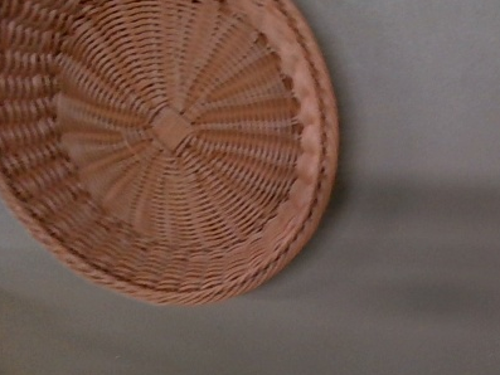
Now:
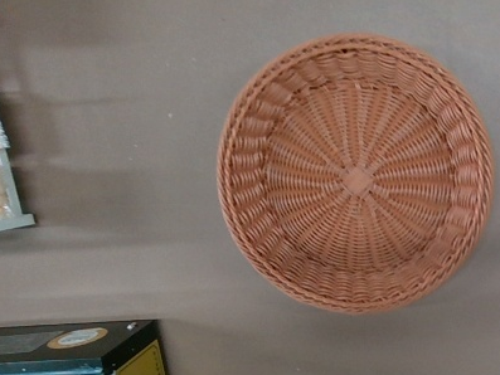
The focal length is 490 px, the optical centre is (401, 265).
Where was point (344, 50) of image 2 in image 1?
out of view
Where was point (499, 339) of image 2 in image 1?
[360, 352]
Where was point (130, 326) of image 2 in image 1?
out of view
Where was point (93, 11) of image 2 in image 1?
out of view
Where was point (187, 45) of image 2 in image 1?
out of view
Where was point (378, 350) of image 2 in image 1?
[212, 346]
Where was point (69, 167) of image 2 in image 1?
out of view
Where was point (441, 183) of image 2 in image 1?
[283, 144]
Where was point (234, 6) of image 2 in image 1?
out of view
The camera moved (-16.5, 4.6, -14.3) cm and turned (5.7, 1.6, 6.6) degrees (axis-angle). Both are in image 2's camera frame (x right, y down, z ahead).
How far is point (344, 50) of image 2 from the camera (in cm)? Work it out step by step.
Match in image 1: out of view, so can't triangulate
Estimated depth ~ 49.4 cm
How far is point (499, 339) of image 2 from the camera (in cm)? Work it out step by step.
Match in image 1: (360, 352)
Lens distortion: small
Without the rotation = (360, 352) rotated by (-5.7, -1.6, -6.6) degrees = (358, 409)
Shift in x = 358 - 499 = -141 px
Pixels from centre = 358 - 401 = -43 px
Depth = (focal length * move right - pixels from centre * move ahead) / shift = (490 * (-16.5) - (-43) * (-14.3)) / (-141) = (-8085 - 614.9) / (-141) = -8699.9 / (-141) = 61.7 cm
